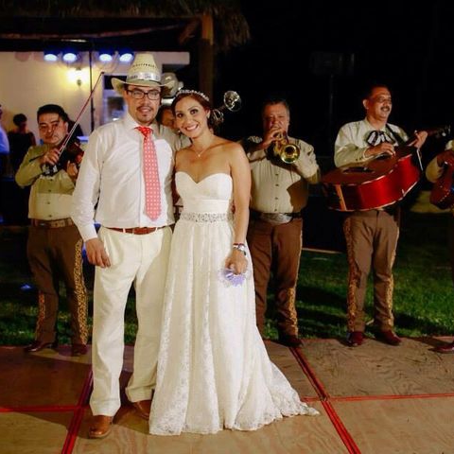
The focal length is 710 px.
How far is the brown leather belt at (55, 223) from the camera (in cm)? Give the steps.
Edge pixels: (30, 224), (73, 222)
True size ≈ 35.2 cm
Size in the image = √((73 - 30)² + (224 - 222)²) = 43 px
Distance = focal length × true size / size in the image = 710 × 35.2 / 43 = 581.2 cm
